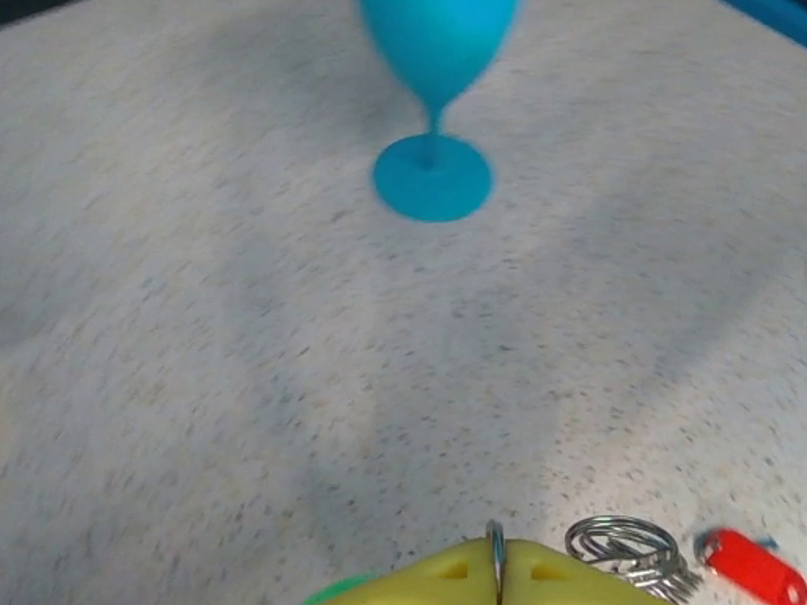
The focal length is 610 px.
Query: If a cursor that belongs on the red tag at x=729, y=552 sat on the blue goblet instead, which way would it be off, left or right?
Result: Left.
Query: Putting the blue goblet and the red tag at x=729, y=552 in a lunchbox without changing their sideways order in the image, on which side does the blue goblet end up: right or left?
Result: Left.
